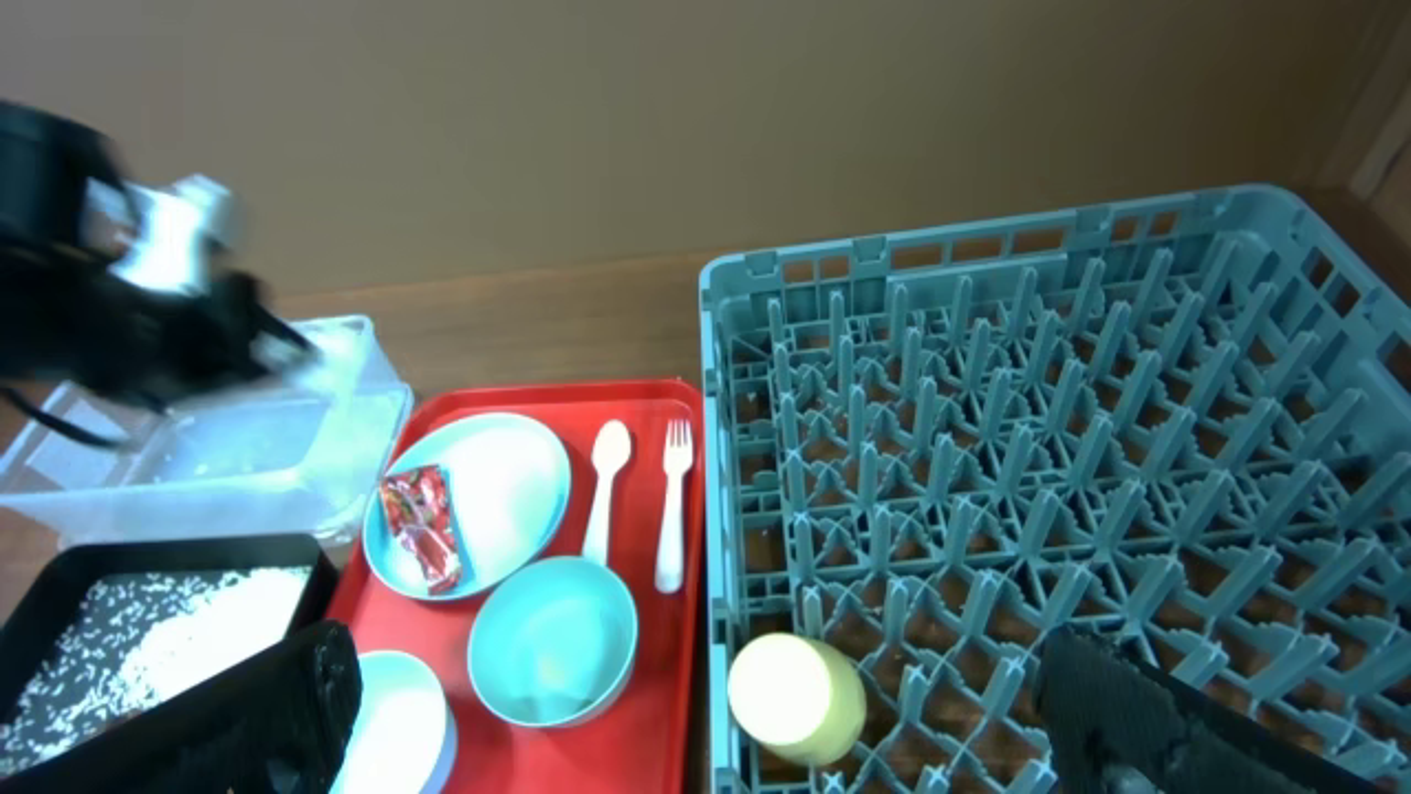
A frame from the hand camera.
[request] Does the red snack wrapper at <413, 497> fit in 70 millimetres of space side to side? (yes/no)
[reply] Yes.
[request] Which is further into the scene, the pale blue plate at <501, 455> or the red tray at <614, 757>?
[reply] pale blue plate
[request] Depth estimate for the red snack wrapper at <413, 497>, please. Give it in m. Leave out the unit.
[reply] 0.621
